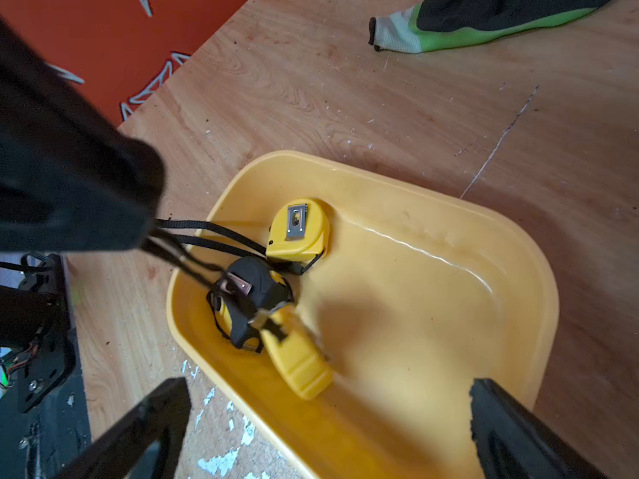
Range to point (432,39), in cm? 30
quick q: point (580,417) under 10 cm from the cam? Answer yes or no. No.
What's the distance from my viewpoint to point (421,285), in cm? 22
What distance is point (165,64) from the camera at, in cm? 57
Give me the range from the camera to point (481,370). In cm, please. 19
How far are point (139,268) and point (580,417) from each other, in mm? 429
